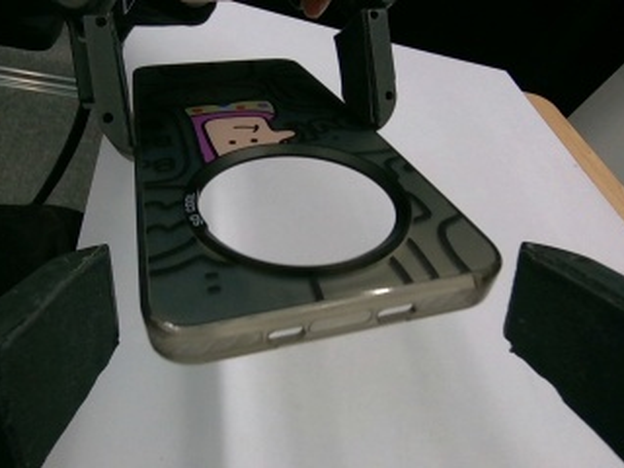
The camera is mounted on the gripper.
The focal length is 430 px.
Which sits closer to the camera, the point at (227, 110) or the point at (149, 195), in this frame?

The point at (149, 195).

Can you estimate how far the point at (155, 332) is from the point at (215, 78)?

~12.5 centimeters.

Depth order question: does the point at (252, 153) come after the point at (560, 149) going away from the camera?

No.

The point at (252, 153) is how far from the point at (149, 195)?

~3.5 centimeters.

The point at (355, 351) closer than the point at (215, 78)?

No.

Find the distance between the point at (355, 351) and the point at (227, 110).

~16.3 centimeters.

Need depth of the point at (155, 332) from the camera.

~7.7 centimeters.

